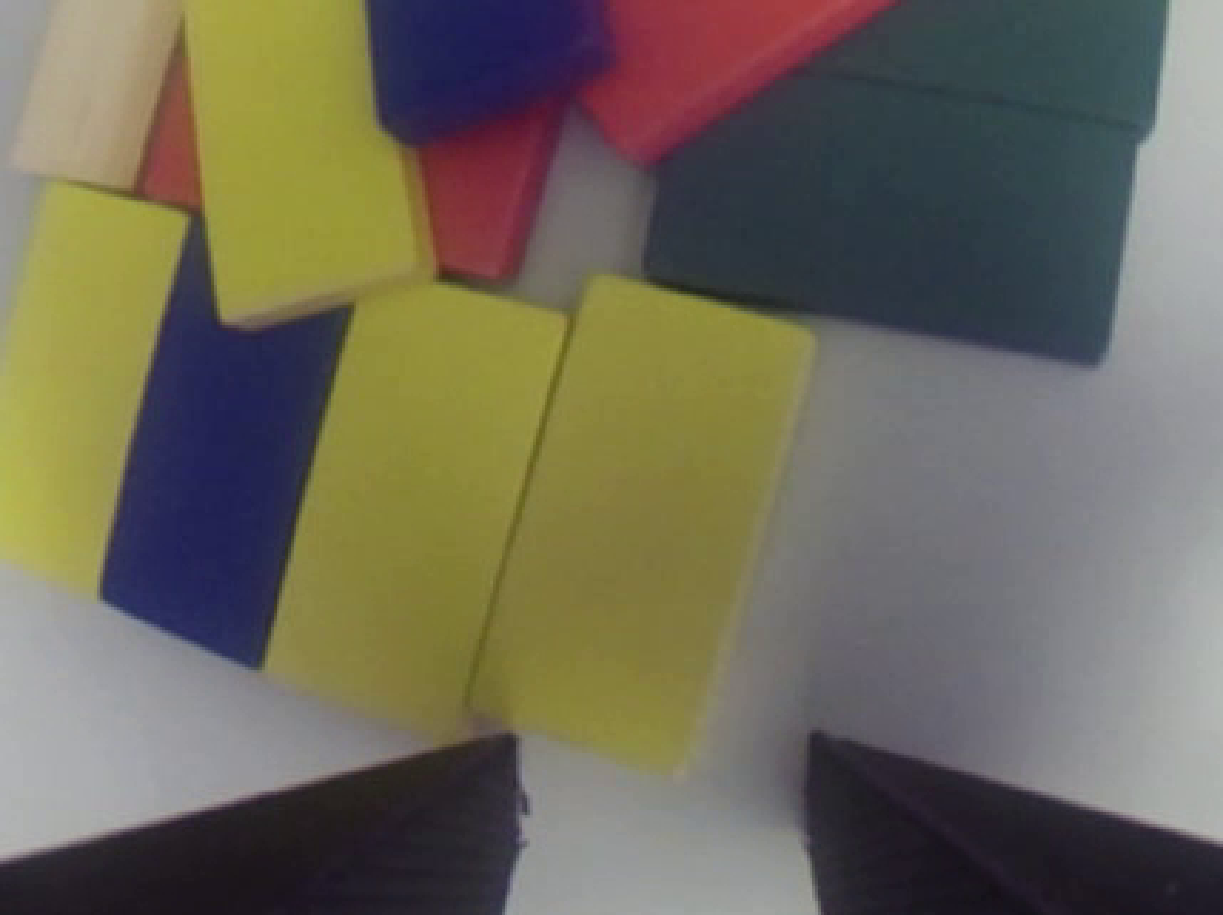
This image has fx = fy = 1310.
narrower than 3.4 cm, the yellow brick seen at (645, 523)?

Yes.

What's the physical length of the yellow brick seen at (645, 523) (centimeters)?

4.1 cm.

